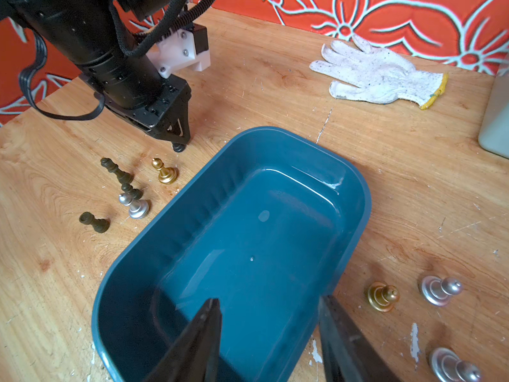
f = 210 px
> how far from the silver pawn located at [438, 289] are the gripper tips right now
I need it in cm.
19.4
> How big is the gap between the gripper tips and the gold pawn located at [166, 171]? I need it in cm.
26.9
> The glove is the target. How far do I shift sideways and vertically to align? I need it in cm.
right by 19.0; up by 8.0
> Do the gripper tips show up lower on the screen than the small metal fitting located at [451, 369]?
no
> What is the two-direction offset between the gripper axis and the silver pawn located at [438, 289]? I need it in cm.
right by 15.7; down by 8.3
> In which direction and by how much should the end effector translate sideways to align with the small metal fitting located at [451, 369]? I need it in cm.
right by 14.5
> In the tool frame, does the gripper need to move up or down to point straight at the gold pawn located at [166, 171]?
down
